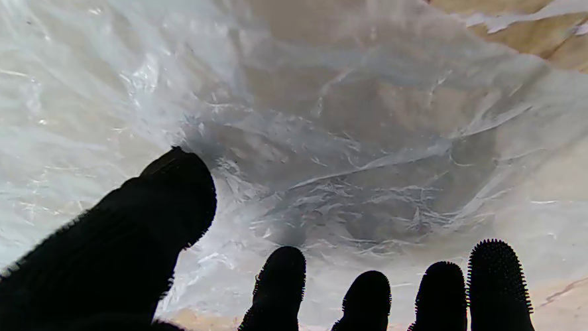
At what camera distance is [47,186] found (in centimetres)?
14.4

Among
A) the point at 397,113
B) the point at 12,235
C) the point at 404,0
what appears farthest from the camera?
the point at 12,235

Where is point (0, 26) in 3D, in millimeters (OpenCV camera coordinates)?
(-64, -30, 87)

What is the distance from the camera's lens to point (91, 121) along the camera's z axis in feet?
0.366

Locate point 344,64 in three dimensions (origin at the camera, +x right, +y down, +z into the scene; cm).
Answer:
(1.2, -2.4, 8.7)

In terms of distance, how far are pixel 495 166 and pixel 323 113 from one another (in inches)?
2.45

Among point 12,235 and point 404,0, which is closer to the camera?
point 404,0

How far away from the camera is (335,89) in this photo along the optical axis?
0.301ft

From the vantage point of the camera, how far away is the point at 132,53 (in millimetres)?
90

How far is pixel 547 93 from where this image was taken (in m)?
0.088

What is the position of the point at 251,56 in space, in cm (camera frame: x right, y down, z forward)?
(-0.9, -2.5, 8.7)

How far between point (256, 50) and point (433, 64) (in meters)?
0.042

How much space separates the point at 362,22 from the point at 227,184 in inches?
2.92

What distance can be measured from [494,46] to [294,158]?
0.207 feet

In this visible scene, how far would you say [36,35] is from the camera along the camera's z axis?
0.289ft

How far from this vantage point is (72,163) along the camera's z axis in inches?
5.16

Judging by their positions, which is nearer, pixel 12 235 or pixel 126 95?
pixel 126 95

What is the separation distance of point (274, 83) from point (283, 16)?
18 millimetres

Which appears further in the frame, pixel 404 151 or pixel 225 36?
pixel 404 151

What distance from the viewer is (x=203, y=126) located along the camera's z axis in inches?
4.20

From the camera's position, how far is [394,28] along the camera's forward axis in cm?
7.8

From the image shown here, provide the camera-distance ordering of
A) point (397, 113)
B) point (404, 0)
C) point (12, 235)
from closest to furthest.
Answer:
point (404, 0)
point (397, 113)
point (12, 235)

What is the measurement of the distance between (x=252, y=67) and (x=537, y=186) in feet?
0.353
